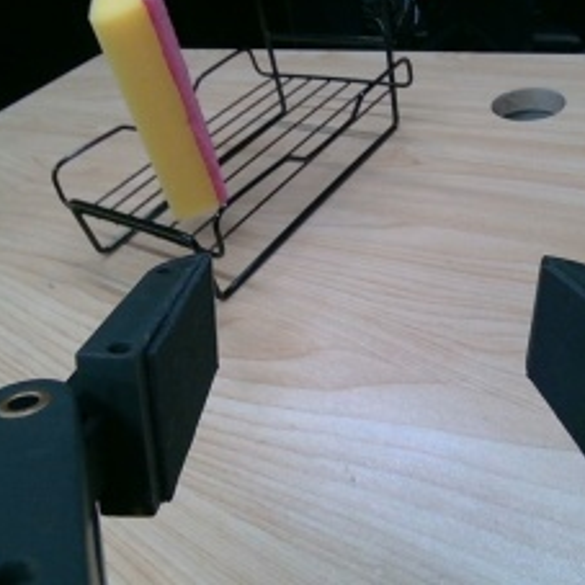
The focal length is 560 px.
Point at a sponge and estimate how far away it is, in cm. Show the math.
Location: (130, 21)
Endpoints: (130, 107), (190, 83)
Span in pixels = sqrt((190 - 130)^2 + (107 - 83)^2) = 65 px
Real span ≈ 3.0 cm
Depth = focal length * real span / span in pixels = 560 * 3.0 / 65 = 25.8 cm
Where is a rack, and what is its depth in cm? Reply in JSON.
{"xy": [305, 124], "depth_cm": 43.9}
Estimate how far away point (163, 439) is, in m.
0.074
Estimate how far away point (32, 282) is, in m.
0.355
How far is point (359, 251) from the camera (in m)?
0.310
